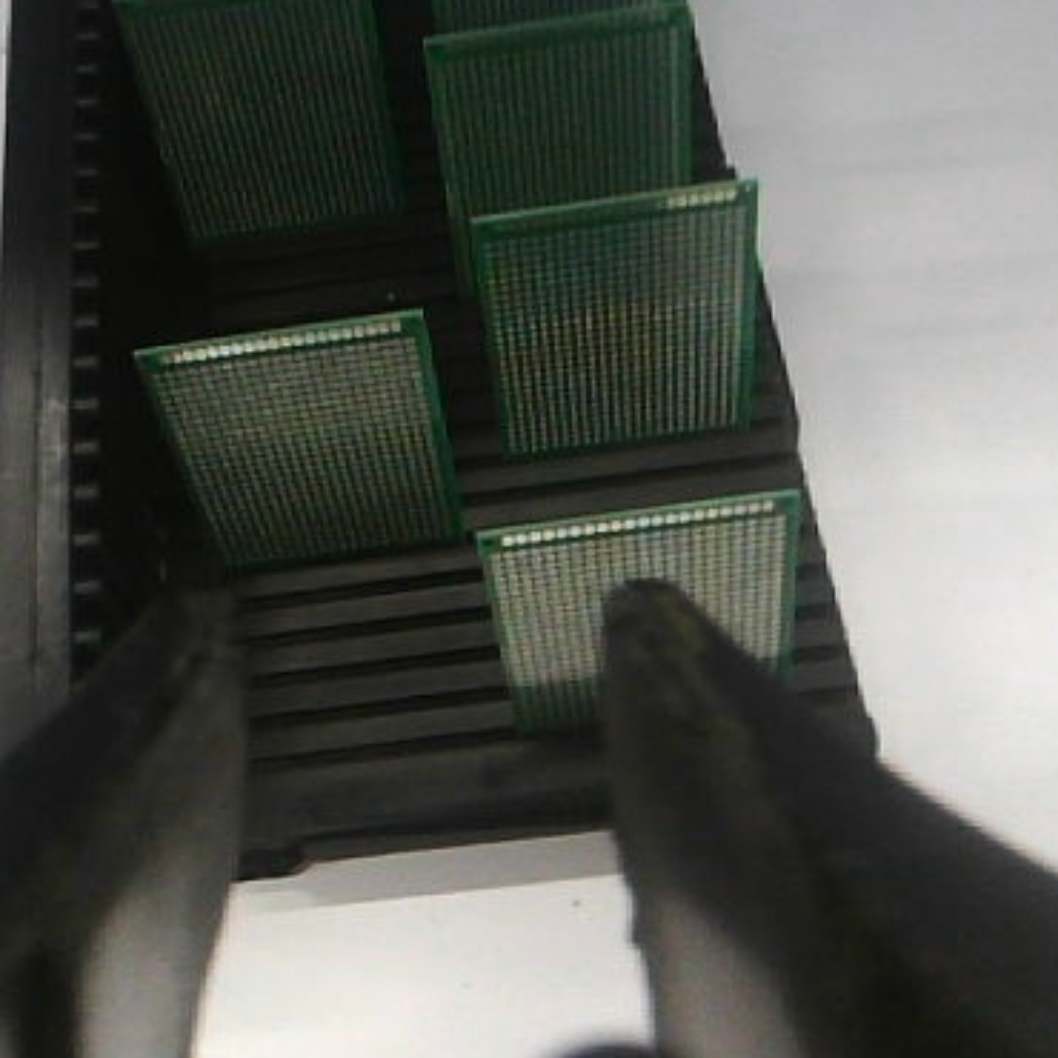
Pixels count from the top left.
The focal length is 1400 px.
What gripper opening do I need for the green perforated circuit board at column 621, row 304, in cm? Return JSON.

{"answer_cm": 6.1}

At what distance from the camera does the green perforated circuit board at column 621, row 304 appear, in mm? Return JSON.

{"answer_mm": 311}

